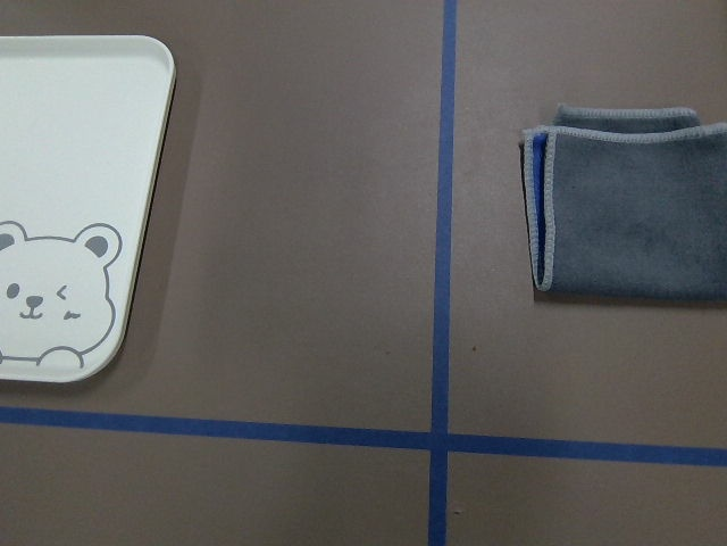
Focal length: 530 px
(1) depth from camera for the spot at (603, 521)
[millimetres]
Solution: 295 millimetres
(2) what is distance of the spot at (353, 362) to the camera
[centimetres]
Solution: 33.1 centimetres
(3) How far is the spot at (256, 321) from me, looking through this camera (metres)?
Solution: 0.343 metres
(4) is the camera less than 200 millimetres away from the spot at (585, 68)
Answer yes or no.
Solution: No
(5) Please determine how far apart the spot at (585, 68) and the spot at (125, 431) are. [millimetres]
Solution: 404 millimetres
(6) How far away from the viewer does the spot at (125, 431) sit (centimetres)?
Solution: 32.6 centimetres
